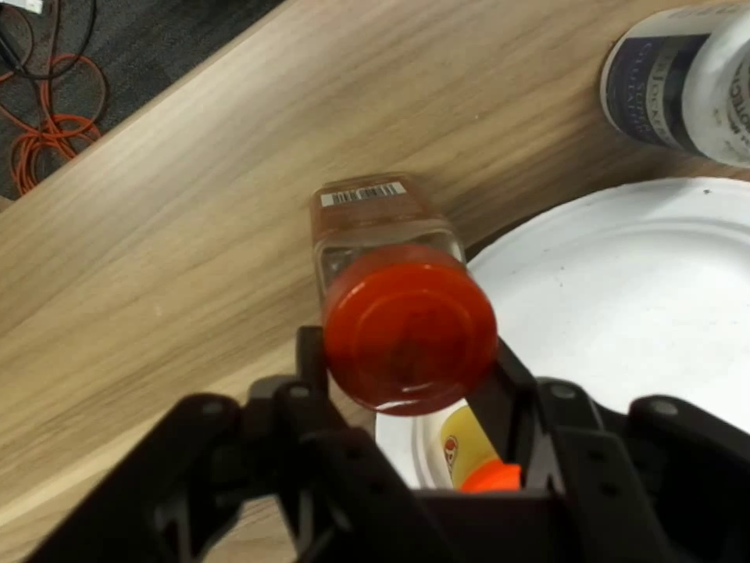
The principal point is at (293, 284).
Along the camera axes (x right, y down, z forward), how far is the orange lid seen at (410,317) from the camera in each direction? Give signed values in inches.
Answer: (1.1, 0.3, 5.6)
What translation vector, in inches, points from the camera to the barcode? Axes: x right, y down, z forward.
Answer: (1.3, -1.4, 8.3)
